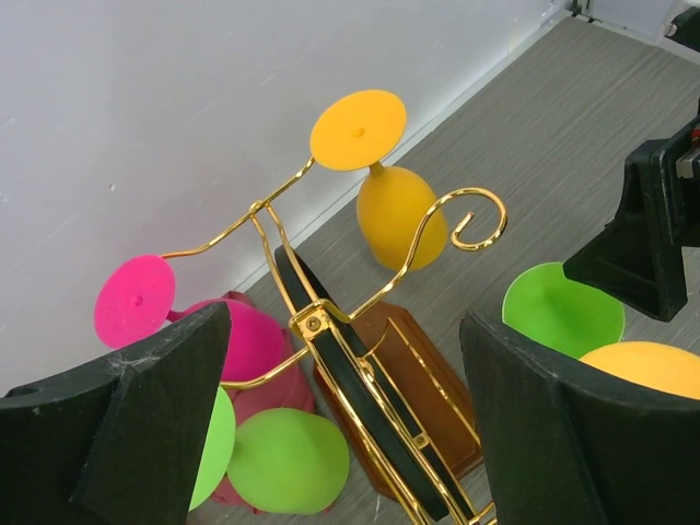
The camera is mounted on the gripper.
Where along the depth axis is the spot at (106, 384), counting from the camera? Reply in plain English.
The spot at (106, 384) lies at roughly 7.7 centimeters from the camera.
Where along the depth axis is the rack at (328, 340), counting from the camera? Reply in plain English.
The rack at (328, 340) lies at roughly 22.4 centimeters from the camera.
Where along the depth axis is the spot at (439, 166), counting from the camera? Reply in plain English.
The spot at (439, 166) lies at roughly 60.7 centimeters from the camera.
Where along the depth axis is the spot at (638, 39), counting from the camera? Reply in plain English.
The spot at (638, 39) lies at roughly 59.8 centimeters from the camera.
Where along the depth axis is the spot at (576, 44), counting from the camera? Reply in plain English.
The spot at (576, 44) lies at roughly 62.8 centimeters from the camera.
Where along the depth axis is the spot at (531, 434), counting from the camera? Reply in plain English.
The spot at (531, 434) lies at roughly 9.2 centimeters from the camera.
